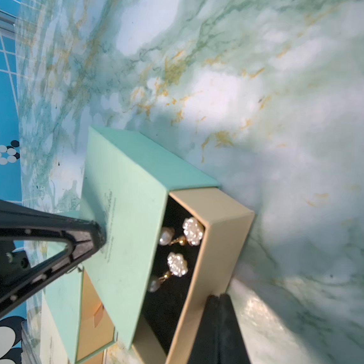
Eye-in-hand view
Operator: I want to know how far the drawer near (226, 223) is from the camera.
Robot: About 8.5 centimeters
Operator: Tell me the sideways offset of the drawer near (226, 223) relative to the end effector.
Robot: Right: 0.6 centimeters
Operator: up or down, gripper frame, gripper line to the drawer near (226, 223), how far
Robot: Up: 3.8 centimeters
